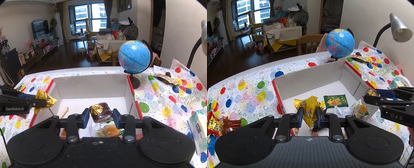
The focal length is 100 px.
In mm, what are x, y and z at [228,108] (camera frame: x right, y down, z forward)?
(-335, 92, 287)

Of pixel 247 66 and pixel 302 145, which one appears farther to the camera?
pixel 247 66

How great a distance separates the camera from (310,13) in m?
1.58

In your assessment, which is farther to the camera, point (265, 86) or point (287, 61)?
point (287, 61)

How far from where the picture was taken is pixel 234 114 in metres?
0.28

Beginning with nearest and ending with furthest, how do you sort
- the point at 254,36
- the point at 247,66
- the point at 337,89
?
the point at 337,89
the point at 247,66
the point at 254,36

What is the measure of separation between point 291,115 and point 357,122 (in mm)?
68

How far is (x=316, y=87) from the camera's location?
1.251ft

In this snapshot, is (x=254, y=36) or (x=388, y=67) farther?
(x=254, y=36)

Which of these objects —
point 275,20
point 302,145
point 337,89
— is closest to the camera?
point 302,145

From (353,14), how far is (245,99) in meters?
1.17

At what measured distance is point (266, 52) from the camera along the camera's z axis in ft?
6.66

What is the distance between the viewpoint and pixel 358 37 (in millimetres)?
831

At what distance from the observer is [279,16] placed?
2.60 m

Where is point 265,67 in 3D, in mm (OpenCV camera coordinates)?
(-233, -102, 472)

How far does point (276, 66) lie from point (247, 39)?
3503 mm

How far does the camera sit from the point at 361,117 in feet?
0.76

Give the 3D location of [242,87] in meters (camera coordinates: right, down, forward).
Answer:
(-0.306, 0.009, 0.366)

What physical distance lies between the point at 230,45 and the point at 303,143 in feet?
14.12

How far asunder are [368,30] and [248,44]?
2.76 m

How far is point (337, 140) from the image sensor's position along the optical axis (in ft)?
0.18

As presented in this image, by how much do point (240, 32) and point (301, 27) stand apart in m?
2.28

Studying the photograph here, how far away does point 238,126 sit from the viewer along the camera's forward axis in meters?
0.21
